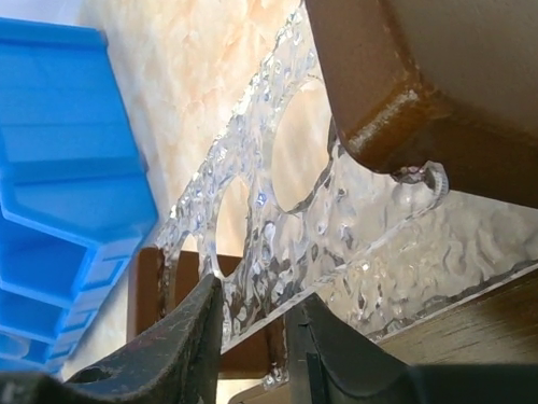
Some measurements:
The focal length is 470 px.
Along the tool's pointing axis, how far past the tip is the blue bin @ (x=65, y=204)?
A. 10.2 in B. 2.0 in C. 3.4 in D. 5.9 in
D
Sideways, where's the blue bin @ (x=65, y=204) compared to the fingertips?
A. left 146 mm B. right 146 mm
A
